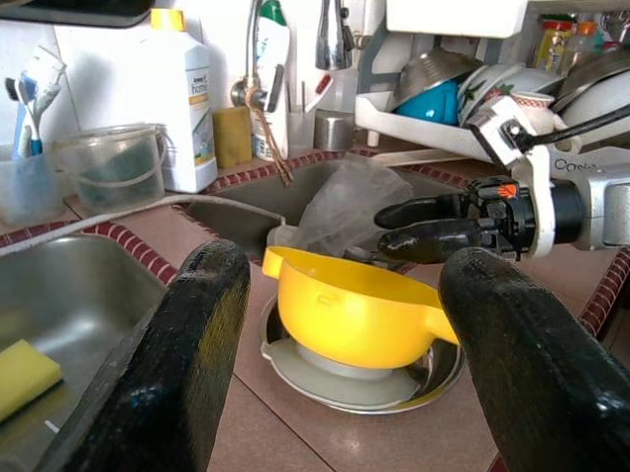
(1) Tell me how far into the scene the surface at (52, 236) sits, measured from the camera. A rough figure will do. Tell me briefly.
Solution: 45 centimeters or so.
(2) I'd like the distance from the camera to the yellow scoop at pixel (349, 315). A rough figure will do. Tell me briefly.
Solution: Its depth is about 23 centimeters.
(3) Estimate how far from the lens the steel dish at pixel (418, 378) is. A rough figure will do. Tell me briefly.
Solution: Estimated at 27 centimeters.
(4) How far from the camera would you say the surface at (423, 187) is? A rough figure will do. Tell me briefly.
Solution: It's roughly 72 centimeters from the lens.
